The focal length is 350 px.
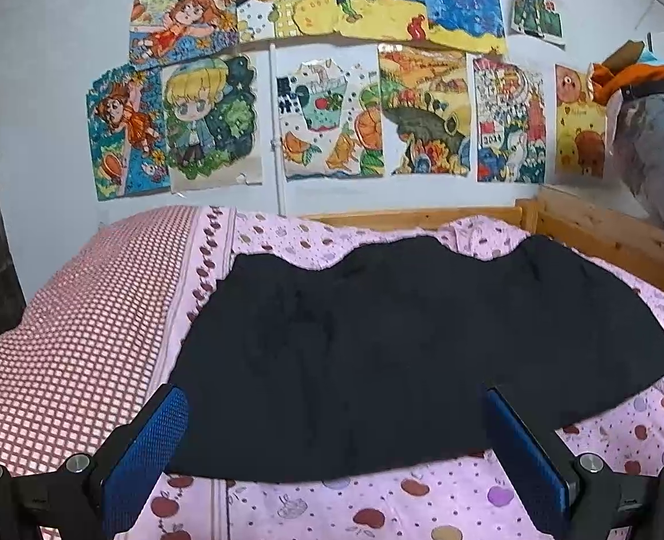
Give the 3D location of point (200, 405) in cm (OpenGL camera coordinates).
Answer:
(-9.5, -9.6, -22.7)

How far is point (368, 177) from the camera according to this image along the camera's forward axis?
2.988 ft

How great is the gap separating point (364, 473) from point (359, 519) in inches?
1.53

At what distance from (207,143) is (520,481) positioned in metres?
0.934

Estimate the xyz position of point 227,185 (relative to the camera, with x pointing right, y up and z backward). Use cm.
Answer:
(-27.3, 22.3, -88.3)

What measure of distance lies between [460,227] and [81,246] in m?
1.087

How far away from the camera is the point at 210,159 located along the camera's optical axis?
33.59 inches

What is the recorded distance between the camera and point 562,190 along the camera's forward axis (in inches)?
32.48

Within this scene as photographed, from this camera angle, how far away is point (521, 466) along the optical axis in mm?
76

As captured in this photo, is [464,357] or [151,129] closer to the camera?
[464,357]

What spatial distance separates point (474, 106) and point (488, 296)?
752 millimetres

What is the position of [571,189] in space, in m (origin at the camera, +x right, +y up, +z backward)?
(0.727, 0.254, -0.879)

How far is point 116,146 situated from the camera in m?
0.808

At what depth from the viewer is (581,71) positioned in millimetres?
814

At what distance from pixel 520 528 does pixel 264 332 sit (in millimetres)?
251

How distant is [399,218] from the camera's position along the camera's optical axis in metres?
0.888

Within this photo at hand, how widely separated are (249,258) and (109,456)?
1.195ft

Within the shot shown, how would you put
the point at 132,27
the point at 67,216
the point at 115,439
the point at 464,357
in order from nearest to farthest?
the point at 115,439 → the point at 464,357 → the point at 132,27 → the point at 67,216

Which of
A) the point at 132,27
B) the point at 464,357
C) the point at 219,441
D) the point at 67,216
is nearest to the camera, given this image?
the point at 219,441

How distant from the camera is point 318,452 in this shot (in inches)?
8.53

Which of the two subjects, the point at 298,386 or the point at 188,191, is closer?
the point at 298,386

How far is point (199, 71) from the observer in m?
0.765
